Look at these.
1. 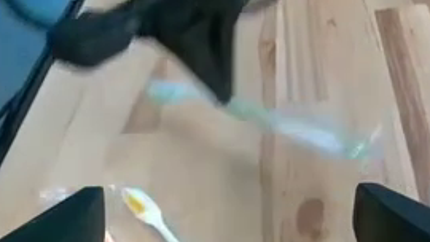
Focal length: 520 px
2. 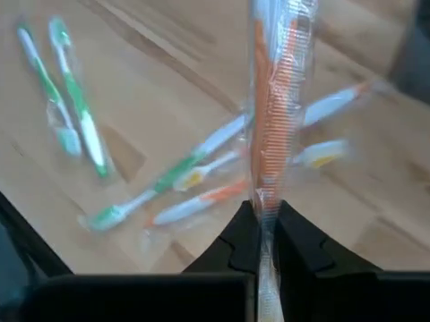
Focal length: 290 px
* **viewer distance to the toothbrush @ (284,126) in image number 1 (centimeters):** 38.5
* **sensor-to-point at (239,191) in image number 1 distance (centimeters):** 34.9
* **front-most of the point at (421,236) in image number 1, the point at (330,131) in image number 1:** point at (421,236) in image number 1
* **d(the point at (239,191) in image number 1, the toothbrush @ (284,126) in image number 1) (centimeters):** 6.6
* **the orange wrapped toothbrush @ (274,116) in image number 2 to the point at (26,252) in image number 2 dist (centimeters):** 32.4
